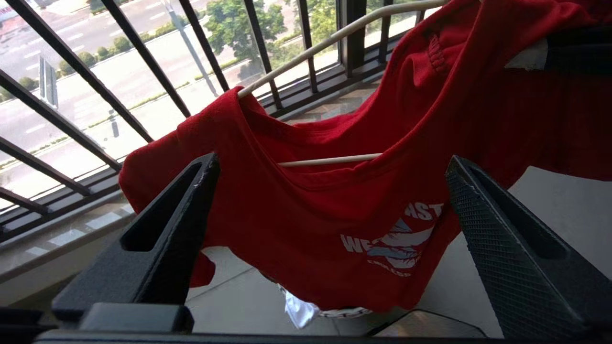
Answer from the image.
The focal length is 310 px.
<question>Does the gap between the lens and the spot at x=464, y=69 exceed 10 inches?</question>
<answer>Nope.</answer>
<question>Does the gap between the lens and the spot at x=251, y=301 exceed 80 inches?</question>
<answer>Nope.</answer>
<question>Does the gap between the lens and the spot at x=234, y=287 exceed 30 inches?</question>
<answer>Yep.</answer>
